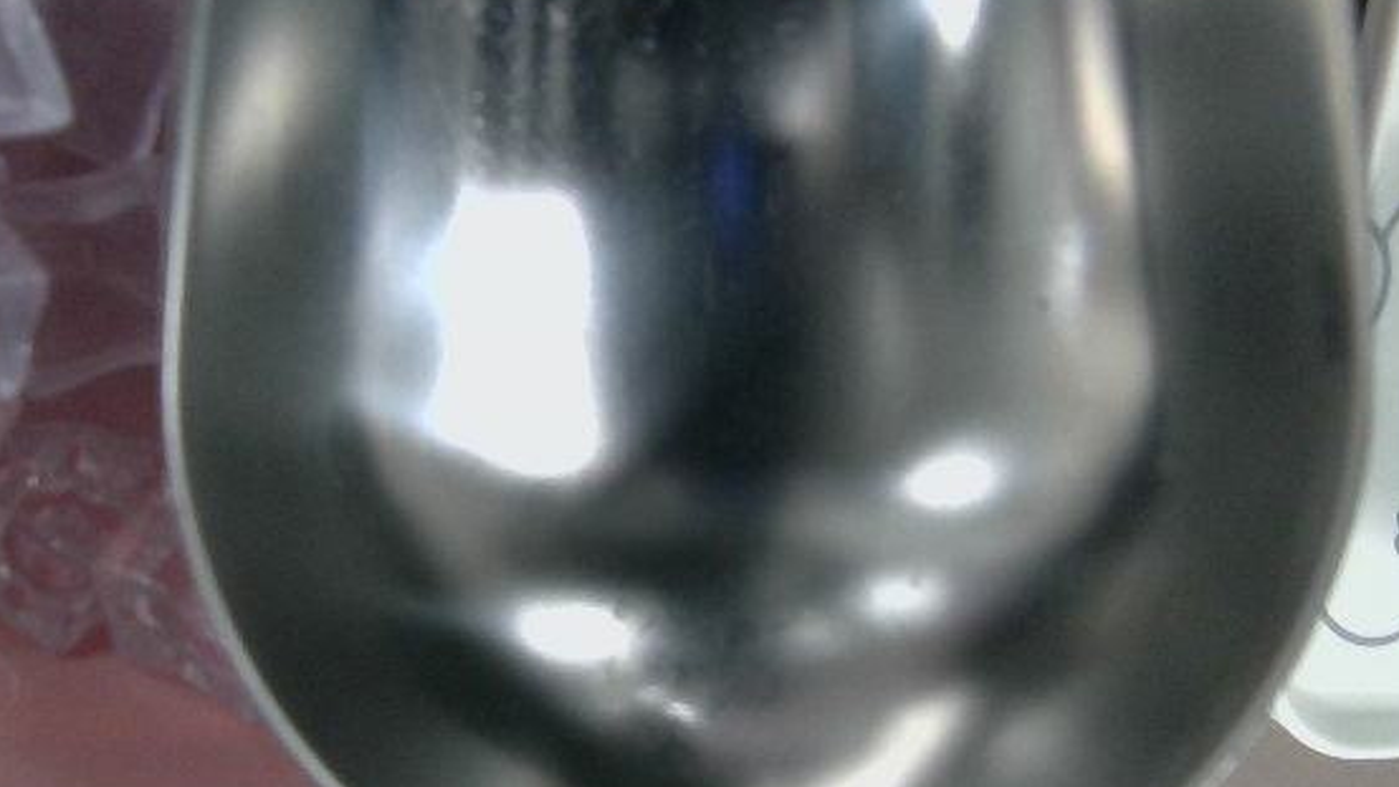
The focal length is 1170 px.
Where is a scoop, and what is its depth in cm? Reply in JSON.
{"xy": [765, 335], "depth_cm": 11.8}
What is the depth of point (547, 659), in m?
0.110
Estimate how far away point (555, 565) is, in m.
0.113
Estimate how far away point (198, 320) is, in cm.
10.4
